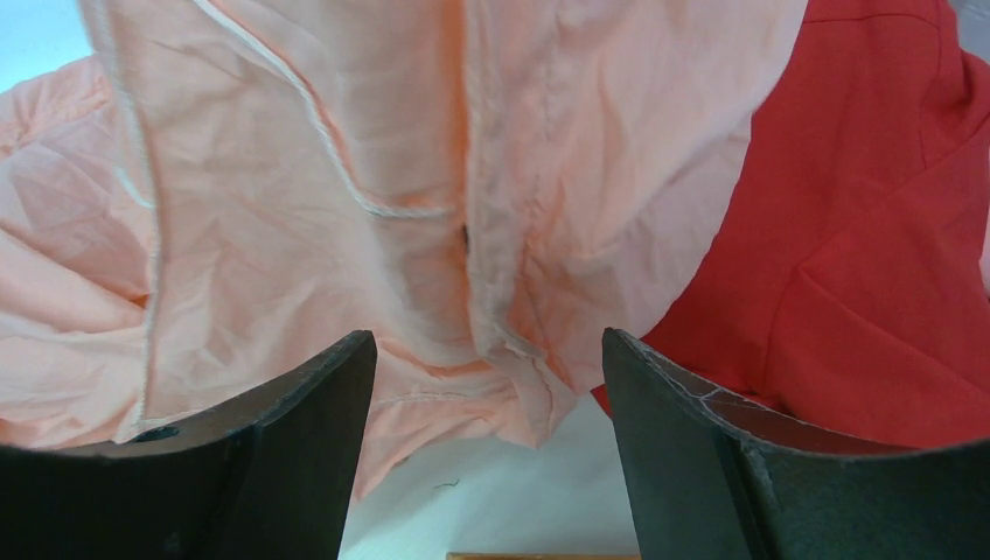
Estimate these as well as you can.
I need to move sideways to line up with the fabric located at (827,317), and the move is 15.1 cm to the right.
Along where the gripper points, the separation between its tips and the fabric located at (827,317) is 4.8 cm.
